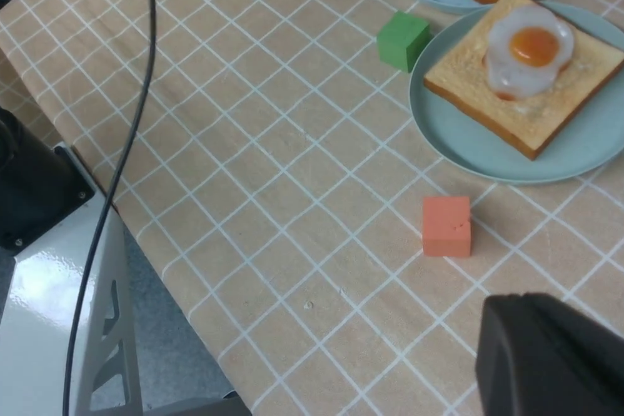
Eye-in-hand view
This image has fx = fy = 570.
Camera-to-green cube range? Answer: 51.6 cm
Is the green cube's width bigger than 2 cm? Answer: yes
